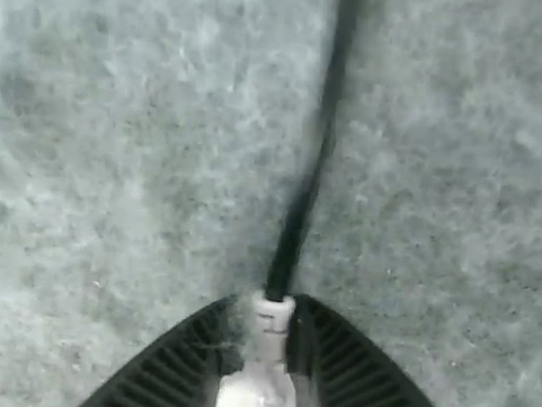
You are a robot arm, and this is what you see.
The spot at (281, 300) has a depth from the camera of 5.2 inches.
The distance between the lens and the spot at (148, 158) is 5.0 inches.
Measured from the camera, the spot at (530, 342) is 5.4 inches away.
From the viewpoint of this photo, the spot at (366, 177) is 5.0 inches away.
